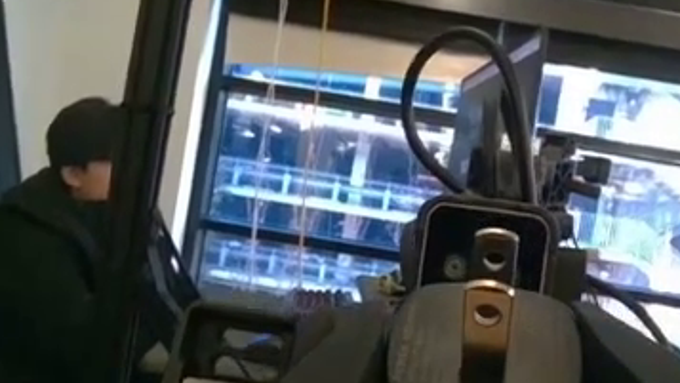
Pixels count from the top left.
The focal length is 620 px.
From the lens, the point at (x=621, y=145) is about three hundred twenty-four centimetres away.
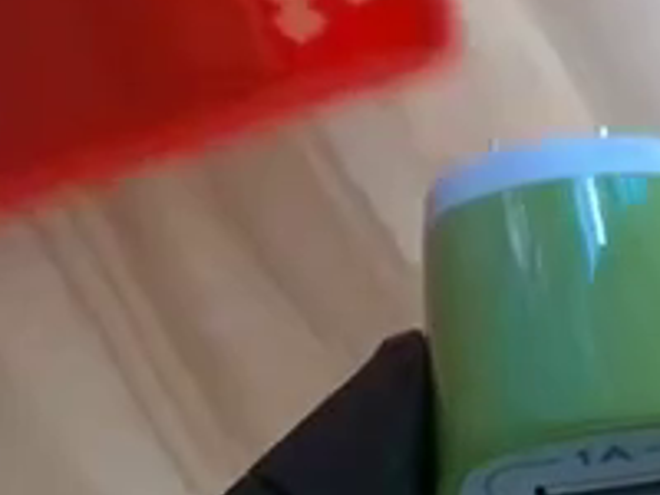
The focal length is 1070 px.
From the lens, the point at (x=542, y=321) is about eight centimetres away.
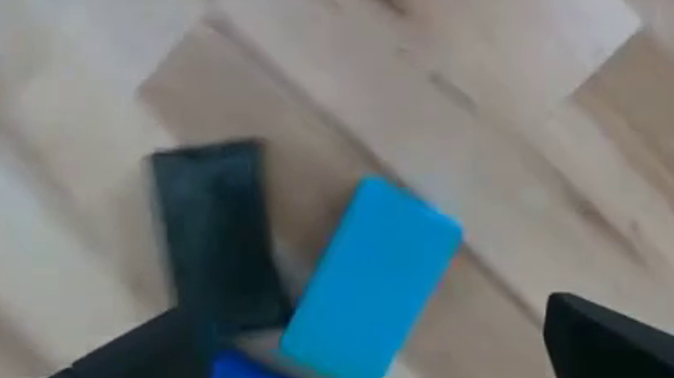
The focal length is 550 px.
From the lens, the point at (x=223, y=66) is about eighteen centimetres away.
